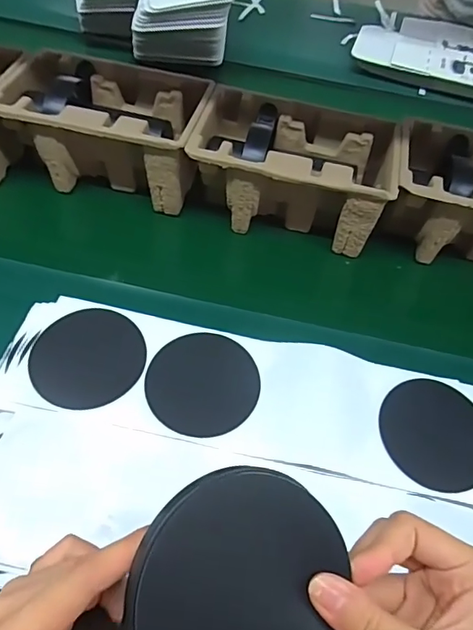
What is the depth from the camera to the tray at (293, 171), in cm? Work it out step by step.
Edge pixels: (184, 148), (397, 194)
Physical size across the view ≈ 26.1 cm
Size in pixels = √((397 - 184)² + (194 - 148)²) = 218 px
Focal length ≈ 470 px
Distance from the camera = focal length × physical size / size in pixels = 470 × 26.1 / 218 = 56.3 cm
